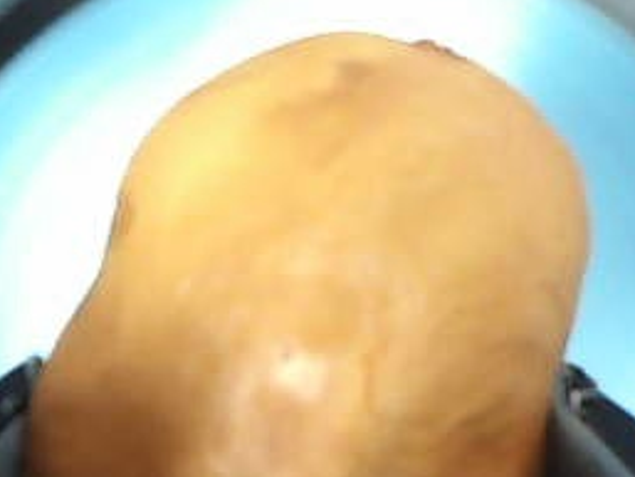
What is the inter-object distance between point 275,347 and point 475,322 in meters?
0.02

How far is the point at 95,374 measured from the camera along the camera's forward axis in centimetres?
10.4

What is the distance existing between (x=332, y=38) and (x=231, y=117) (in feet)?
0.06

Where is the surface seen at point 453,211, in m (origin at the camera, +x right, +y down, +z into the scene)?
(0.013, -0.003, 0.105)

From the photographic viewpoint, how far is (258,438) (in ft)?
0.30

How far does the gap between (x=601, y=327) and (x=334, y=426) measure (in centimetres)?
19.4

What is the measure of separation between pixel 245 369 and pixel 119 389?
1.4 cm

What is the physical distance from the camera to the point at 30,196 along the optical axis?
0.26 metres

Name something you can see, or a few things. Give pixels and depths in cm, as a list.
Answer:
- potato (305,399): 9.3 cm

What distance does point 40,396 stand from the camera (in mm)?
114

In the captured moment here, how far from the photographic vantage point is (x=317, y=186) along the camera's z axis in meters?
0.10

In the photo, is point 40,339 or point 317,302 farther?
point 40,339

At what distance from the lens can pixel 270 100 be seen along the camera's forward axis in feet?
0.37

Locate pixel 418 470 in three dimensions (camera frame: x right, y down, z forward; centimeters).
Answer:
(0.9, 2.0, 9.7)

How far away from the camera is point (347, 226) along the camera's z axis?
100 mm

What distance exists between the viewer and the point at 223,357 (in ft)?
0.31

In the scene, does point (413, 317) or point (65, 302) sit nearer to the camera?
point (413, 317)

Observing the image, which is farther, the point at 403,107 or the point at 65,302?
the point at 65,302
